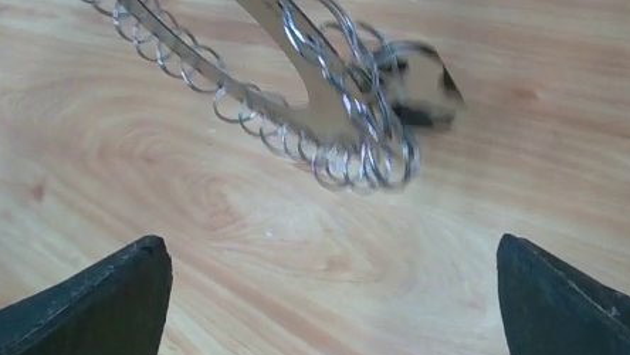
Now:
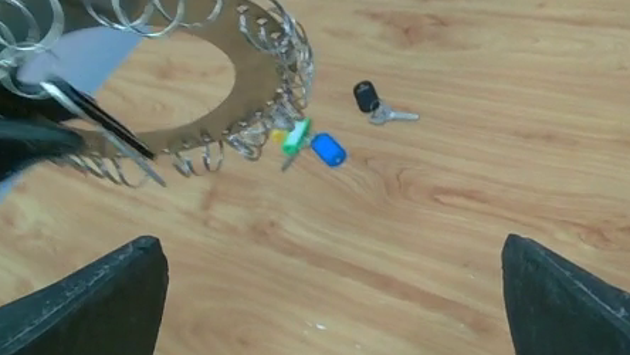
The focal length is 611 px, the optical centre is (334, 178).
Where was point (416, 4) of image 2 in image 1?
out of view
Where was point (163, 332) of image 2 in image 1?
[72, 166]
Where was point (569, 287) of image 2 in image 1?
on the gripper
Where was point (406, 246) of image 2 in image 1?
out of view
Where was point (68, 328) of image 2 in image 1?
on the gripper
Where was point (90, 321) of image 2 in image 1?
on the gripper
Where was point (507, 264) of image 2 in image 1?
on the gripper
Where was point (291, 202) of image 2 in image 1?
out of view
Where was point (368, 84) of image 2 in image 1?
out of view
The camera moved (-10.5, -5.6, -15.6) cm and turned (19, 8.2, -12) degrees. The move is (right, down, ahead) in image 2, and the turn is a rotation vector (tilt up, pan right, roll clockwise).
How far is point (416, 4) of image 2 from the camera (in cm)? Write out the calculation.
Same point in image 1: out of view, so can't triangulate
Estimated depth ≈ 70.1 cm
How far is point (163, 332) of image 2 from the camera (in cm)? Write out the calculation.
Same point in image 1: (72, 166)
Lens distortion: small
With the camera's turn undone = (72, 166) rotated by (-19, -8.2, 12) degrees = (-64, 309)
Disparity in x = -64 − 163 = -227 px
Pixels from centre = -64 − 334 = -398 px
Depth = (focal length × move right − pixels from centre × move ahead) / disparity = (611 × (-10.5) − (-398) × (-15.6)) / (-227) = (-6415.5 − 6208.8) / (-227) = -12624.3 / (-227) = 55.6 cm
